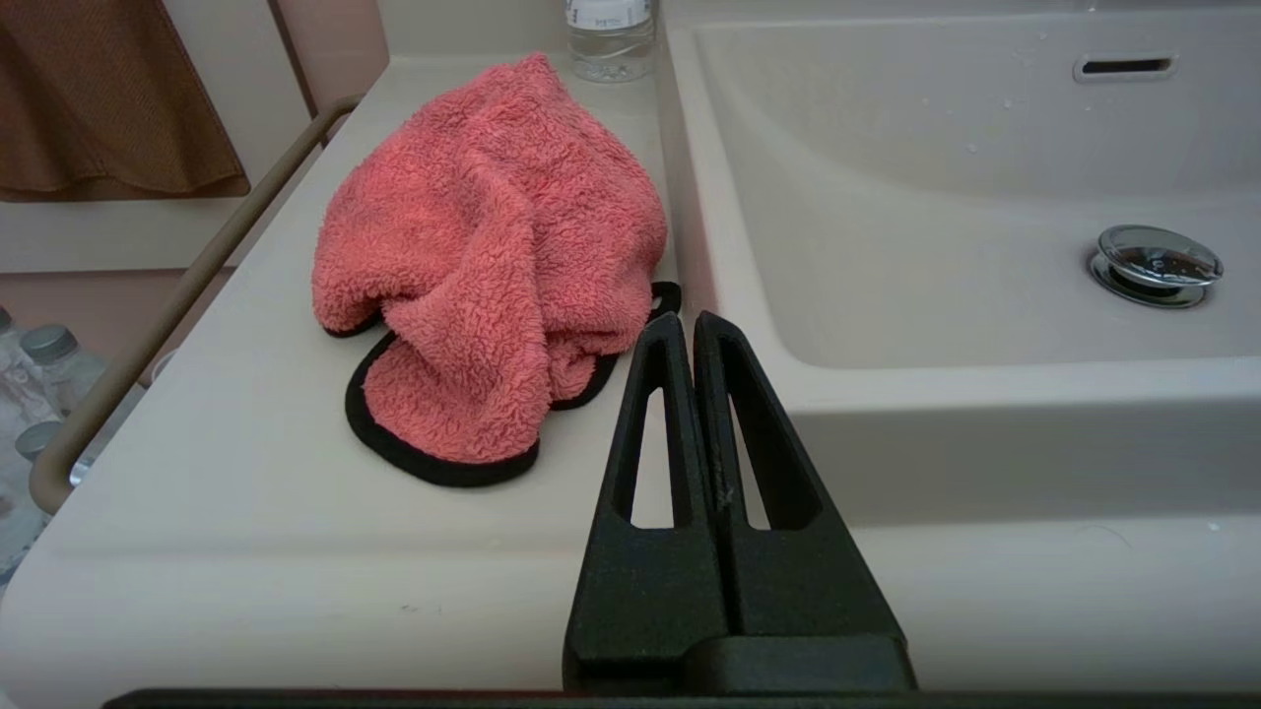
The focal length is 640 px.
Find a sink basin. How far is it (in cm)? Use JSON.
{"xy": [937, 256], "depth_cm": 41.8}
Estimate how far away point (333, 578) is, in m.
0.186
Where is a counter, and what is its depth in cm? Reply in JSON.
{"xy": [247, 511], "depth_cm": 20.9}
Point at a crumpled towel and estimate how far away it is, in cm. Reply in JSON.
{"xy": [484, 256], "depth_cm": 20.9}
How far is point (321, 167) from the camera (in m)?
0.390
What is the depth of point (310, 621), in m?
0.179
